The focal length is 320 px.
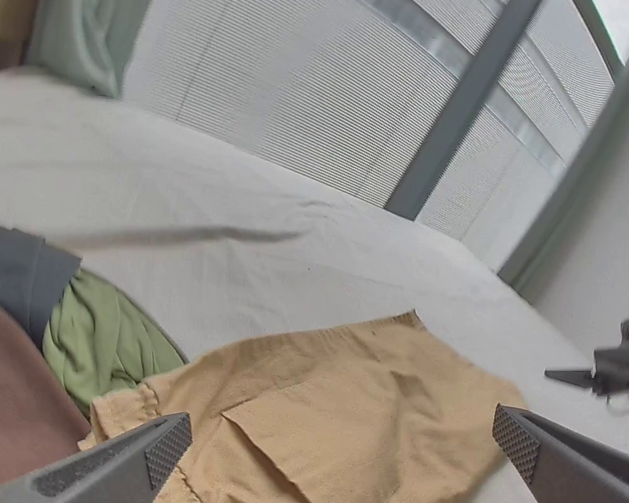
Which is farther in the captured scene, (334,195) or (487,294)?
(334,195)

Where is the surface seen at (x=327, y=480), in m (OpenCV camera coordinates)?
(0.007, 0.142, 0.175)

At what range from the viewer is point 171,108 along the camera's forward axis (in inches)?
38.73

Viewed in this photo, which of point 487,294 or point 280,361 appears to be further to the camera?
point 487,294

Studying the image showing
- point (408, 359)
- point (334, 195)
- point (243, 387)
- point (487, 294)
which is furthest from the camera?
point (334, 195)

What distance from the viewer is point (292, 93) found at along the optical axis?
1.106 m

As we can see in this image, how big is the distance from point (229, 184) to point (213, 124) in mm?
508

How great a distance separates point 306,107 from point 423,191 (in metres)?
0.644

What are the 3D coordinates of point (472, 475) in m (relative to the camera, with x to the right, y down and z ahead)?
(0.143, 0.208, 0.241)

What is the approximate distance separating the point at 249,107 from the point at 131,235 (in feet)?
2.846

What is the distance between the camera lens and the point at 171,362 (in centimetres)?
22.6

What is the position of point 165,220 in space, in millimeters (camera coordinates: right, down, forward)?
(-204, -43, 425)

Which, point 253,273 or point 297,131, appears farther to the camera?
point 297,131

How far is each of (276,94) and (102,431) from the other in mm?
1152

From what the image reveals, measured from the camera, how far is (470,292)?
88.2 centimetres

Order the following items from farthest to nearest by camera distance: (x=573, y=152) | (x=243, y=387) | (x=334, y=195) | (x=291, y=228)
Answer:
(x=573, y=152), (x=334, y=195), (x=291, y=228), (x=243, y=387)

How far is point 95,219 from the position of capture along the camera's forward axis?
1.130ft

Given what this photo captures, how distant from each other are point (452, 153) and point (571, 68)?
1.017 m

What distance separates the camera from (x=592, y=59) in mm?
1376

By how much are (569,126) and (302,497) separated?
227.0cm

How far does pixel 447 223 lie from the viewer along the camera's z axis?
1.628 metres

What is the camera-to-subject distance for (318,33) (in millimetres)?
1021

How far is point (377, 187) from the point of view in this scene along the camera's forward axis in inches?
57.38
